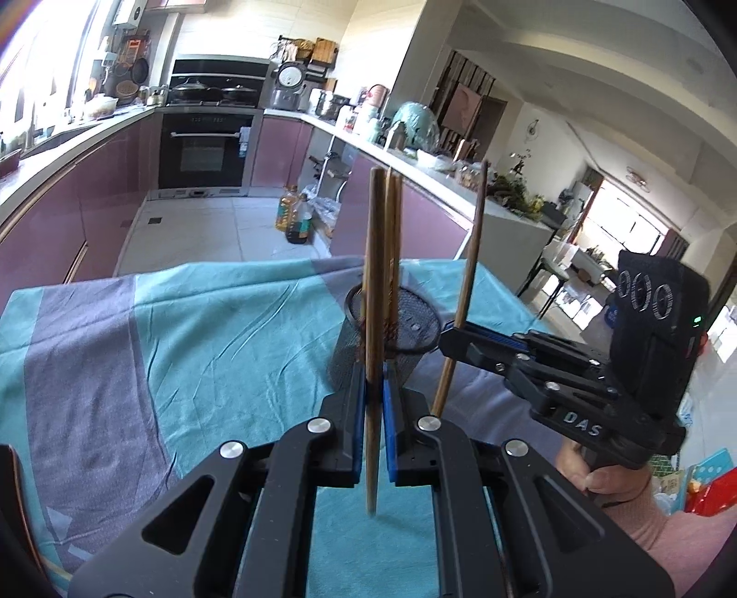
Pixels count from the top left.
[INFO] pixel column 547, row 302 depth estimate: 2194 mm.
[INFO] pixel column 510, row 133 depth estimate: 3650 mm.
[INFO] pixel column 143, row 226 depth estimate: 1458 mm.
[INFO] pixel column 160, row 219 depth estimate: 1584 mm.
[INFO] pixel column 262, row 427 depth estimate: 219 mm.
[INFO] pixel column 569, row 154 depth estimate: 4397 mm.
